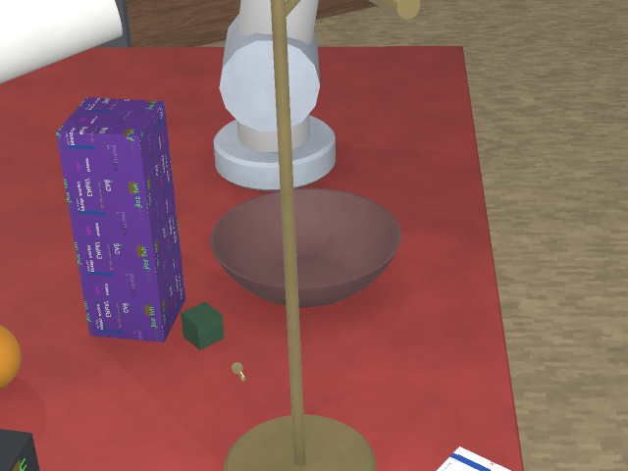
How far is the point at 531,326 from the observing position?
6.890 ft

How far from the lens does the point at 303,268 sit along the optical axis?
42.43 inches

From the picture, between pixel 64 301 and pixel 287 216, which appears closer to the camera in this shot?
pixel 287 216

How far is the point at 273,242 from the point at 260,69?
189 millimetres

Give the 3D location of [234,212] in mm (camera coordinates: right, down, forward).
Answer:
(-78, -23, 1082)

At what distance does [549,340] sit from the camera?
206.2 centimetres

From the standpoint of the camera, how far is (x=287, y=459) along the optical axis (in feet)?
2.74

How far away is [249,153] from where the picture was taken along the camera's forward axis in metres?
1.22

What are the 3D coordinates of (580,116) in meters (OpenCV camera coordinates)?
(0.692, -0.310, 2.870)

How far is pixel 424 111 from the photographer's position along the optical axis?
4.536 feet

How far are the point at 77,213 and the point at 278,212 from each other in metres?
0.24

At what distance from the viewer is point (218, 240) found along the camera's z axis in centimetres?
104.8

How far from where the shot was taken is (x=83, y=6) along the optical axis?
64.0 centimetres

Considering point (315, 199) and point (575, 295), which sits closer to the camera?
point (315, 199)

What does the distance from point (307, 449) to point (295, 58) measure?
1.515ft

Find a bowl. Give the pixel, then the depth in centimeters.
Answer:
(324, 244), 110.4 centimeters

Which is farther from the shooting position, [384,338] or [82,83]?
[82,83]

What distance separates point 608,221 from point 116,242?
1689 mm
